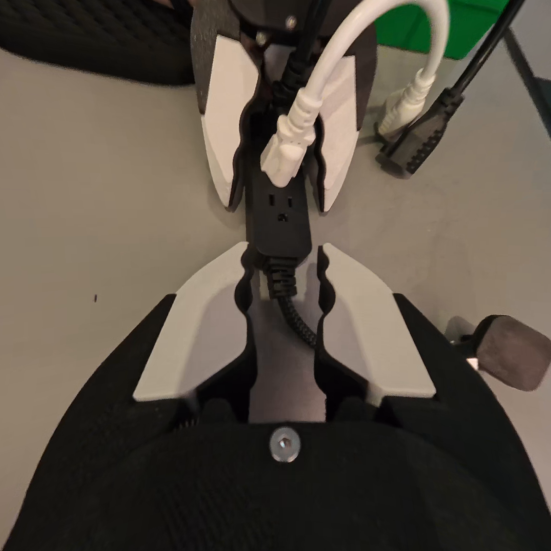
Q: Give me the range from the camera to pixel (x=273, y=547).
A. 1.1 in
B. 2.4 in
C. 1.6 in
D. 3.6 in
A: C.
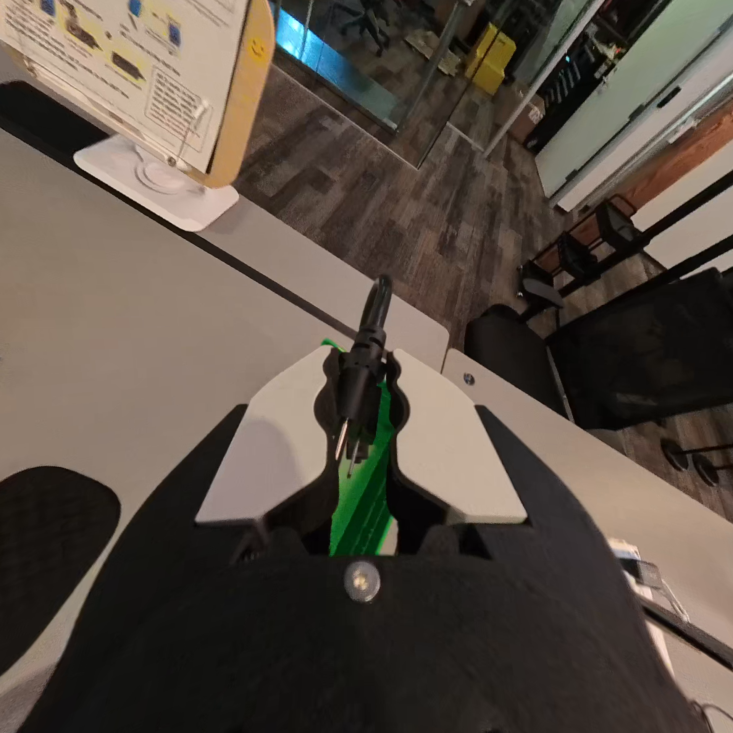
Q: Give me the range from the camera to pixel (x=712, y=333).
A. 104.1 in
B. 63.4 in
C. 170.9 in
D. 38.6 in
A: D.
